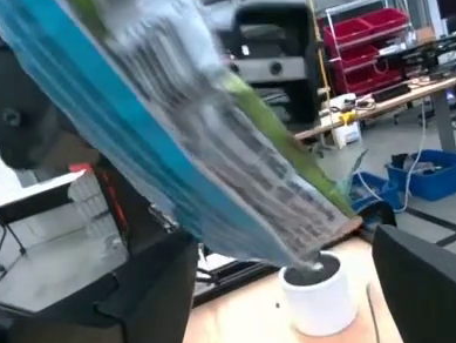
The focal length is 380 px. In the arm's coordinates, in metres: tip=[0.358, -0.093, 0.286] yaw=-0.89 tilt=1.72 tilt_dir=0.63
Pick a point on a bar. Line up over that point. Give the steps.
Bar: pixel (155, 101)
Going straight down, the gripper lands: below the picture
Gap right in the picture ≈ -0.016 m
Gap up in the picture ≈ -0.027 m (measured in the arm's xy plane; from this camera angle, the point appears above the landing spot)
Picture right, in the arm's axes = (cos(yaw), sin(yaw)) = (cos(-0.89), sin(-0.89)) = (0.629, -0.777)
Picture up, in the arm's axes = (-sin(yaw), cos(yaw)) = (0.777, 0.629)
Move = gap right × picture right + gap up × picture up = -0.016 × (0.629, -0.777) + (-0.027) × (0.777, 0.629) = (-0.031, -0.005) m
Target = tip + move = (0.358, -0.093) + (-0.031, -0.005) = (0.327, -0.098) m
Distance to move = √((-0.031)² + (-0.005)²) = 0.031 m
Lined up to begin with (within 0.02 m)? 0.031 ≥ 0.02, so no
